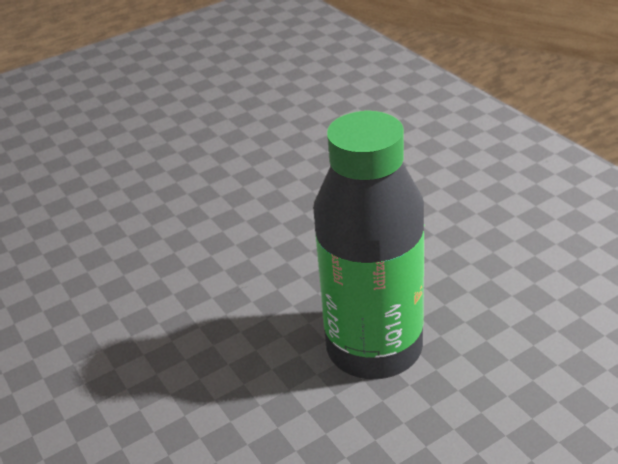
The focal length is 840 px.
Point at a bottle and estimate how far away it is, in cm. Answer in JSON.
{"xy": [370, 248], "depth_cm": 33.8}
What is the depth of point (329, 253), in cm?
35.0
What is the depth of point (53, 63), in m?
0.666
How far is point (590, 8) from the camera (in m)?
2.379
